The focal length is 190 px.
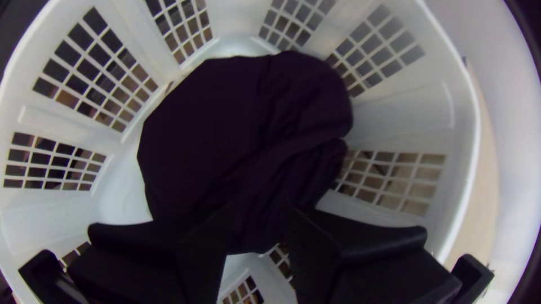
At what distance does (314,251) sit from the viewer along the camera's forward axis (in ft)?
0.19

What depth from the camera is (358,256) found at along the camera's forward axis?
3.9 cm

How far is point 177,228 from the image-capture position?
52 millimetres

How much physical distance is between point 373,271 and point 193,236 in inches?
1.96

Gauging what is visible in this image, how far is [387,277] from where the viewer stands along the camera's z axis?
34 mm

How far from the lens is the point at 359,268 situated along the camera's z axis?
0.128 feet

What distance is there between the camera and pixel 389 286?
32mm

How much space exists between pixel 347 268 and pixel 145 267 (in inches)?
1.94

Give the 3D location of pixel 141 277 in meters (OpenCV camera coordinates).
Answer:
(-0.027, 0.028, 0.033)

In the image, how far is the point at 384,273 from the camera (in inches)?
1.38

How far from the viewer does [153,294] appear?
0.099 ft

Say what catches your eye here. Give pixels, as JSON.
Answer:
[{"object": "cloth", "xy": [242, 129]}]

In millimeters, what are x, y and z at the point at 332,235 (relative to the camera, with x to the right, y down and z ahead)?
(22, 23, 50)
